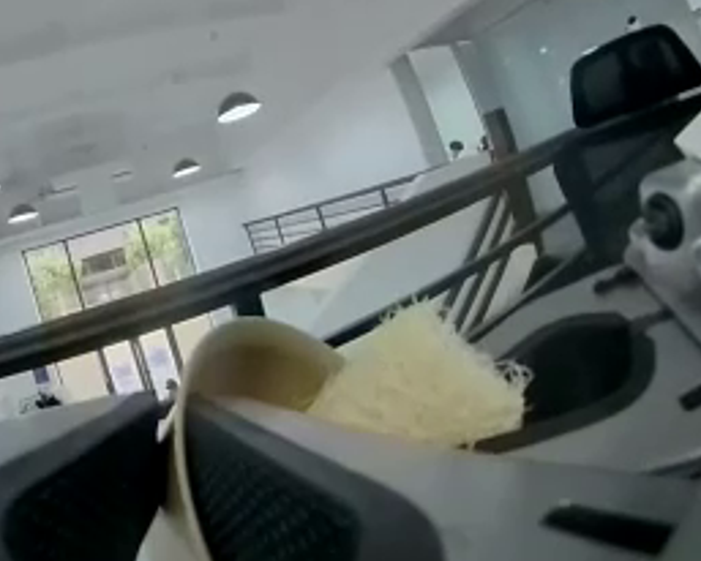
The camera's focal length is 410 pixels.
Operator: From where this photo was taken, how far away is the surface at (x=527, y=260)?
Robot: 148.4 inches.
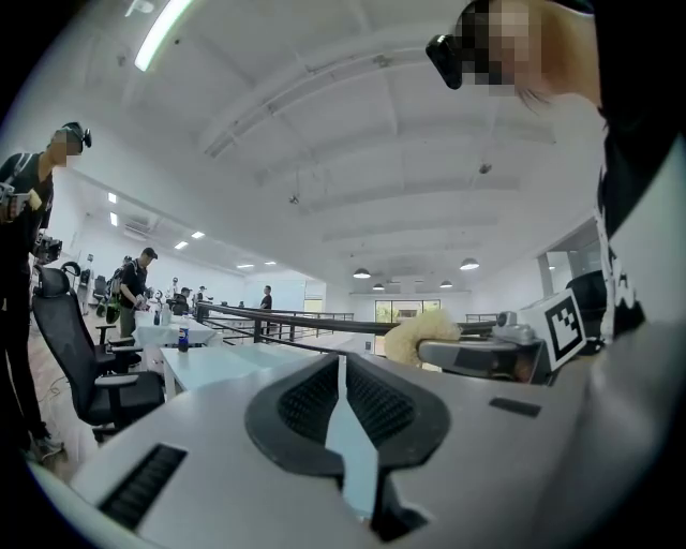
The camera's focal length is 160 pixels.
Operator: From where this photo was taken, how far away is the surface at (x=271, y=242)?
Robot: 147.7 inches.
